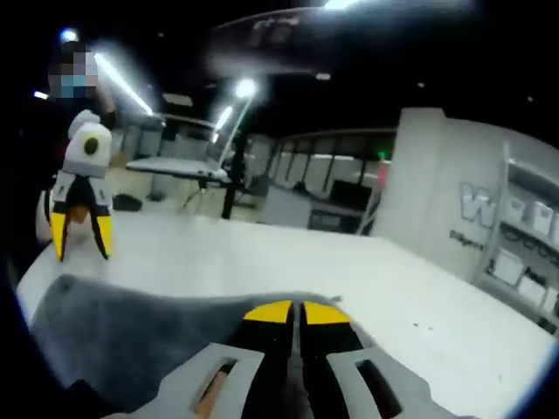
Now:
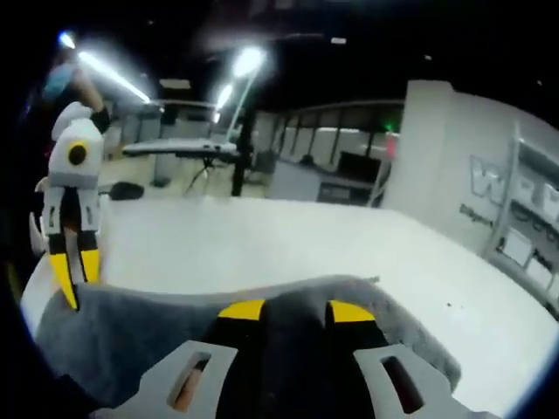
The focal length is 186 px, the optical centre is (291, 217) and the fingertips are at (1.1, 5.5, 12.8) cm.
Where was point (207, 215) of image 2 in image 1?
[199, 233]
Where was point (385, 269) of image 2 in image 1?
[356, 292]
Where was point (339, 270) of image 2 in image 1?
[313, 289]
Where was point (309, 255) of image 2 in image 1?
[292, 276]
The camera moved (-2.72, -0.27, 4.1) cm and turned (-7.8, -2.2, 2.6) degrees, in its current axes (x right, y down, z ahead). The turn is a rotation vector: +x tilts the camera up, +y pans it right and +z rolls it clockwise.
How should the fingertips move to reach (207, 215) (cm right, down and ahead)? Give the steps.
Match in image 1: (199, 233)
Lens distortion: small
With the camera's turn undone = (199, 233) rotated by (7.8, 2.2, -2.6) degrees = (208, 211)
Disparity in y = 211 − 215 = -4 px, too small to triangulate
Estimated depth ≈ 32.3 cm
Right of the camera ≈ -15.7 cm
Down from the camera ≈ -0.5 cm
From the fingertips = (right, down, depth) − fingertips = (-15.7, -0.5, 32.3) − (1.1, 5.5, 12.8) = (-16.8, -6.0, 19.5) cm
If I closed now, would that point be between the fingertips? no
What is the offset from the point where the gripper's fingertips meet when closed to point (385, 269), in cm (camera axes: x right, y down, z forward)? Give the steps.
Match in image 1: (356, 292)
Lens distortion: too large to triangulate
Estimated depth ≈ 27.6 cm
Right of the camera ≈ 15.9 cm
Down from the camera ≈ 8.7 cm
From the fingertips = (right, down, depth) − fingertips = (15.9, 8.7, 27.6) − (1.1, 5.5, 12.8) = (14.8, 3.2, 14.8) cm
If I closed now, would that point be between the fingertips? no
